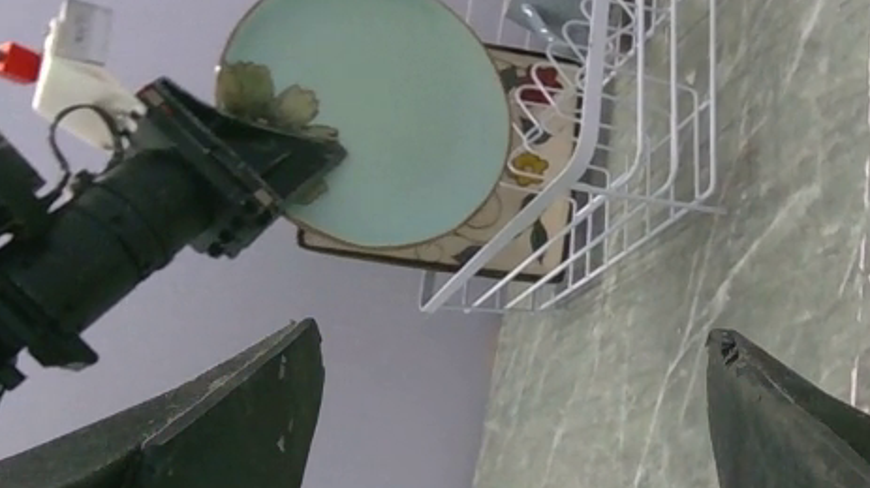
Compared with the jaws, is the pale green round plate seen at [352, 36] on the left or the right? left
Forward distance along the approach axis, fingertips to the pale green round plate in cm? 37.2
